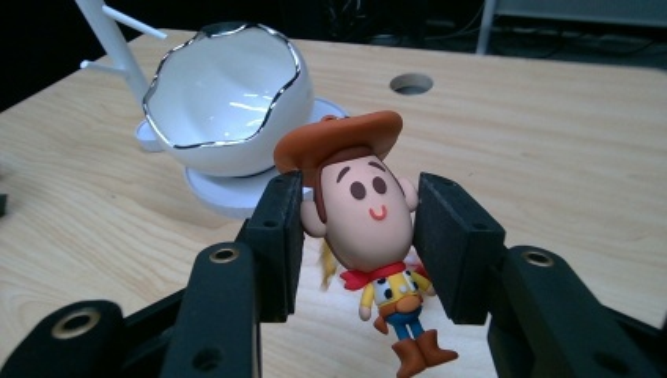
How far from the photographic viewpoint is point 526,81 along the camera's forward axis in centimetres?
37.0

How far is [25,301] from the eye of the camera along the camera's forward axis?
0.26 metres

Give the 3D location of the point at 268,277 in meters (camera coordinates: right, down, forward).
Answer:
(-0.014, 0.020, 0.076)

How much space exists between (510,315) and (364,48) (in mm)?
464

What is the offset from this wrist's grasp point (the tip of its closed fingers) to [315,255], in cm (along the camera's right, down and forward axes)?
(-2.2, 4.3, 14.1)

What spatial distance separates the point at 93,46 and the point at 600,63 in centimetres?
196.9

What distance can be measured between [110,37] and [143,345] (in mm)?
340

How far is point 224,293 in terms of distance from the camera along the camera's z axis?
0.190ft

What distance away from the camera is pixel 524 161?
28.9 cm

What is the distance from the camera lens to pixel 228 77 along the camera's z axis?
330 millimetres

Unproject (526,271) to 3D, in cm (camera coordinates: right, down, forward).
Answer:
(3.6, 1.5, 6.3)

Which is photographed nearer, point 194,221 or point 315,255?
point 315,255

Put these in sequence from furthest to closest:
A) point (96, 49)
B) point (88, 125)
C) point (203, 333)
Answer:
1. point (96, 49)
2. point (88, 125)
3. point (203, 333)

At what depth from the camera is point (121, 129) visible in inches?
16.42

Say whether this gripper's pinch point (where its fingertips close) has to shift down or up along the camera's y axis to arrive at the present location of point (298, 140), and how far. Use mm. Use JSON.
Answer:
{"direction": "up", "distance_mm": 21}

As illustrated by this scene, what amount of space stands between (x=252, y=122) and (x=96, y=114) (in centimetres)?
27.6

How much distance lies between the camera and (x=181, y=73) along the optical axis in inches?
11.98

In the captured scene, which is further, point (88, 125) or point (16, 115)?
point (16, 115)

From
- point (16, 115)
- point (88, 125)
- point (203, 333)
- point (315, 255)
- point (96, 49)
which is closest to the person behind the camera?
point (203, 333)

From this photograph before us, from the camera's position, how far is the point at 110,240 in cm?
29.3

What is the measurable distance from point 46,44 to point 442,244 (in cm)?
118.4

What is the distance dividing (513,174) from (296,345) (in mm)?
215

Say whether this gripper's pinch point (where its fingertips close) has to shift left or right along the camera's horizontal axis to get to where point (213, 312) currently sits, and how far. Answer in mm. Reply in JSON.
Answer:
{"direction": "left", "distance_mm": 28}

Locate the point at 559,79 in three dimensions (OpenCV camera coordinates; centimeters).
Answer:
(24.3, -11.7, 36.4)

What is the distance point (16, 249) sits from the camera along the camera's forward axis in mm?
302

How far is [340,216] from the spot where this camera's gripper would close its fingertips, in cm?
1.9

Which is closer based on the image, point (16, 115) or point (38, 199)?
point (38, 199)
